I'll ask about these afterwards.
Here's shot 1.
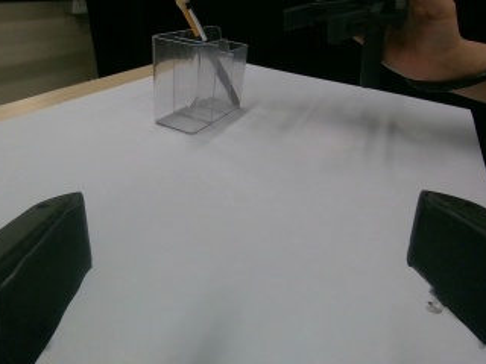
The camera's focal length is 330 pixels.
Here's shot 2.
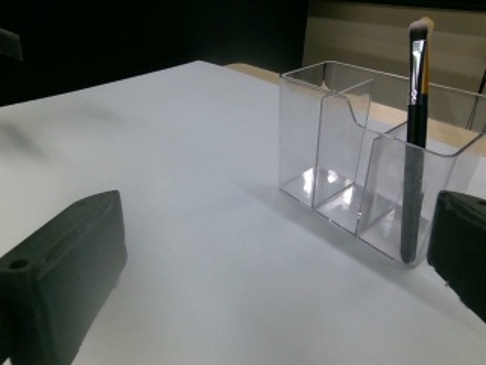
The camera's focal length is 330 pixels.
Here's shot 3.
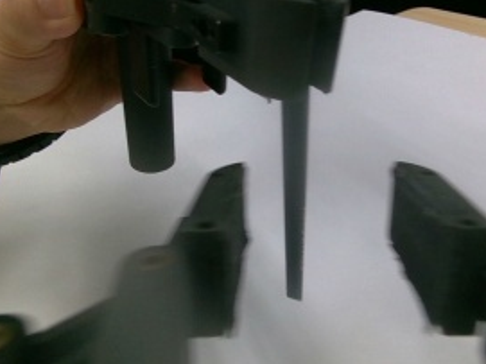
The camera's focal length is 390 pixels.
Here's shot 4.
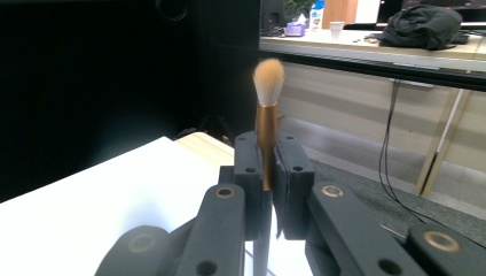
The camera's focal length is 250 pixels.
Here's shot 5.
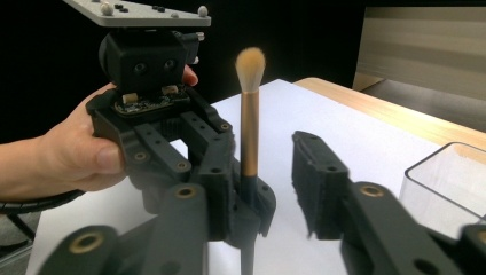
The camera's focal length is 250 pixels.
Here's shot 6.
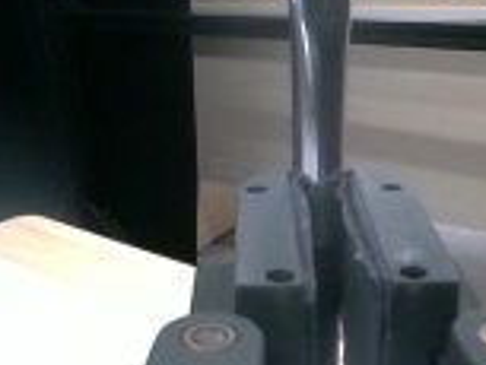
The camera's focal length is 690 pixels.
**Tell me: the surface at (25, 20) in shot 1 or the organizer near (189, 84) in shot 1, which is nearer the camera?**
Pretty sure it's the organizer near (189, 84) in shot 1.

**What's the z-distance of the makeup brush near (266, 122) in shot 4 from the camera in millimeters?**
I'd say 91 millimetres.

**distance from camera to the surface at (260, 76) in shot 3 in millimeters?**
It's 88 millimetres away.

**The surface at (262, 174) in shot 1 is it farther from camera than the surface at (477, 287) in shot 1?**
yes

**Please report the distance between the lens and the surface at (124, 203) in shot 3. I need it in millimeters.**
Looks like 313 millimetres.

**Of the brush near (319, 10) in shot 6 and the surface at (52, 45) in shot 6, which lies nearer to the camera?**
Pretty sure it's the brush near (319, 10) in shot 6.

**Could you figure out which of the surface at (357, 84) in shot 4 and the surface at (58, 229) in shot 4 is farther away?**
The surface at (357, 84) in shot 4.

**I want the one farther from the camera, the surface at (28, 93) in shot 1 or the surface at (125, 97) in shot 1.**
Looks like the surface at (28, 93) in shot 1.

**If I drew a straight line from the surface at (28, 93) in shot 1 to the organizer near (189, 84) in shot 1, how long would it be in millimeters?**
I'd say 1461 millimetres.

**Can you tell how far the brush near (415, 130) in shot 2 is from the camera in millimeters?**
It's roughly 205 millimetres from the lens.

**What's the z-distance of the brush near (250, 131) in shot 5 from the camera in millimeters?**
Maybe 85 millimetres.

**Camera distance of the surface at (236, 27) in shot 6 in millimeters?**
1207 millimetres.

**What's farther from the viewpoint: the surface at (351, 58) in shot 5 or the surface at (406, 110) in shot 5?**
The more distant is the surface at (351, 58) in shot 5.

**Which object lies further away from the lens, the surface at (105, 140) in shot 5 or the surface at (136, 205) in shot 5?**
I think the surface at (136, 205) in shot 5.

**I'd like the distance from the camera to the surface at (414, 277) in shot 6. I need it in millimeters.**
I'd estimate 79 millimetres.

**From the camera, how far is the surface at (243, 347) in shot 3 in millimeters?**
Depth: 190 millimetres.

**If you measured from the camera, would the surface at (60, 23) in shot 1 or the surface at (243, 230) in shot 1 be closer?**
The surface at (243, 230) in shot 1 is nearer the lens.

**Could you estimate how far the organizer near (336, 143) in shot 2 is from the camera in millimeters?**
Close to 216 millimetres.

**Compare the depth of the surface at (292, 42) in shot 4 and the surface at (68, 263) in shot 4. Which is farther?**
The farther one is the surface at (292, 42) in shot 4.

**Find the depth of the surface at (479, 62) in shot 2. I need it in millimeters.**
1195 millimetres or so.

